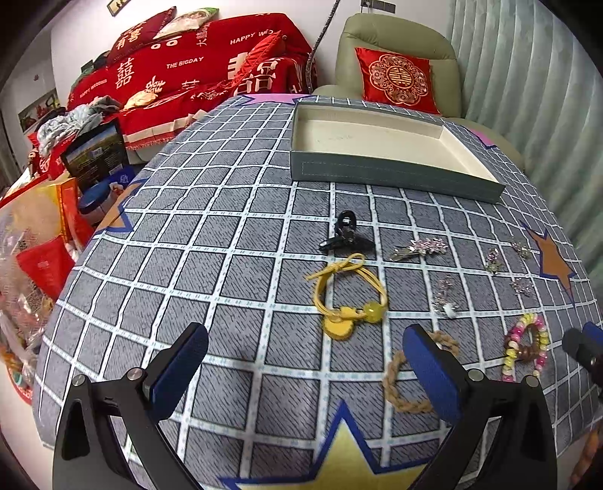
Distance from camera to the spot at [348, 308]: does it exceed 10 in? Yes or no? no
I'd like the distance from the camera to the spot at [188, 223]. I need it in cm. 19.7 cm
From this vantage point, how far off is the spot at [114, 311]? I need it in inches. 5.4 in
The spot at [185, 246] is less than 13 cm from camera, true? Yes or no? no
